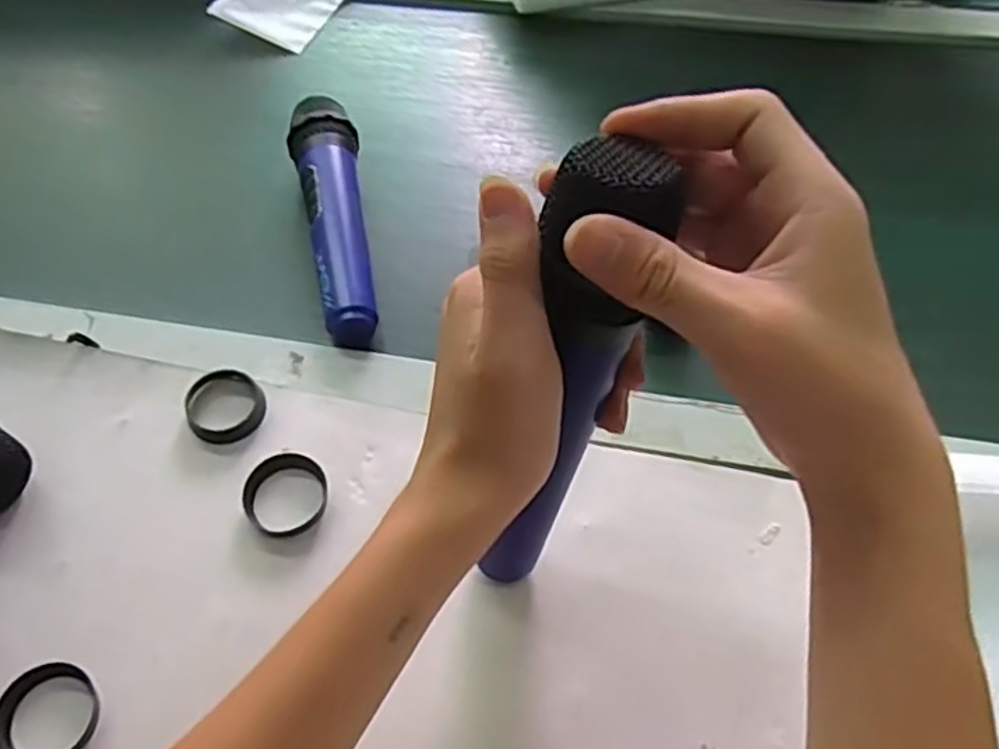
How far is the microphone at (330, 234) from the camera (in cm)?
51.3
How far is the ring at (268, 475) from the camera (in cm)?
40.5
